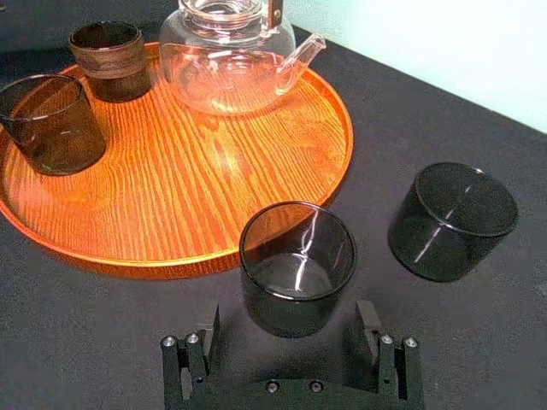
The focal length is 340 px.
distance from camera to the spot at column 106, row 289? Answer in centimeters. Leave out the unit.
22.7
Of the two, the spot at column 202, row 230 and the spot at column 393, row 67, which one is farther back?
spot at column 393, row 67
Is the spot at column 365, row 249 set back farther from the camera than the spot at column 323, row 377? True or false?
True
